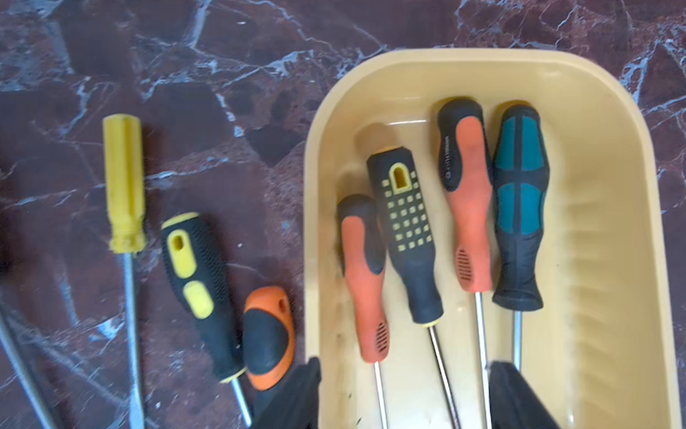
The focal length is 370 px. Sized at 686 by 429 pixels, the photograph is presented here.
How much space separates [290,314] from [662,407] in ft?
0.611

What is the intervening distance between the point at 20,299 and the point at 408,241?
0.688 feet

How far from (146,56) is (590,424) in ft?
1.088

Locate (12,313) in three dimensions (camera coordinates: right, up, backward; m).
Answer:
(-0.171, -0.047, -0.233)

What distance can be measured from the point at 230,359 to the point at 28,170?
149 millimetres

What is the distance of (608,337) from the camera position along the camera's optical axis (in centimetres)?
19.2

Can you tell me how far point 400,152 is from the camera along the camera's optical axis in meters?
0.195

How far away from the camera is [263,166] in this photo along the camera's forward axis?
0.228 m

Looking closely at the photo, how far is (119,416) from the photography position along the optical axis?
0.231m

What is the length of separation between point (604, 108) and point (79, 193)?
287 millimetres

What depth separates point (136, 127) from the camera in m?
0.216

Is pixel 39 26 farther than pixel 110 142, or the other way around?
pixel 39 26

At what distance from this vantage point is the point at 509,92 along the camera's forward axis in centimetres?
19.0

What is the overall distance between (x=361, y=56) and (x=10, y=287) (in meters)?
0.226

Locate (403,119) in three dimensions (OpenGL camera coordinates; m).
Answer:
(0.038, 0.055, -0.217)

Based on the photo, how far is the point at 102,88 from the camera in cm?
23.1

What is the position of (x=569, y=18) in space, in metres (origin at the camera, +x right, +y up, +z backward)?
(0.154, 0.124, -0.219)

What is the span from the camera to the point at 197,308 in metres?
0.208

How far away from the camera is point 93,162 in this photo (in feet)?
0.760
